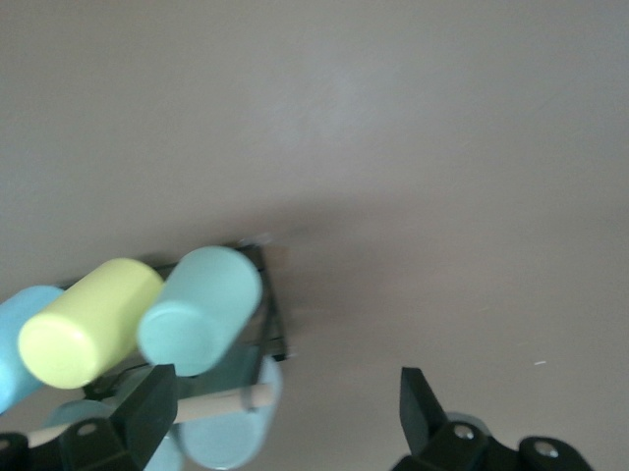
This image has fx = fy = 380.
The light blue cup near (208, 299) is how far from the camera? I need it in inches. The depth is 10.2 in.
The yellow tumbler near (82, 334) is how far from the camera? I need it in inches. The depth is 9.5 in.
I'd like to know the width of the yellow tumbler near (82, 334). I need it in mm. That'd be about 61 mm.
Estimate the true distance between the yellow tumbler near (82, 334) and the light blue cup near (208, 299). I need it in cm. Close to 8.1 cm.
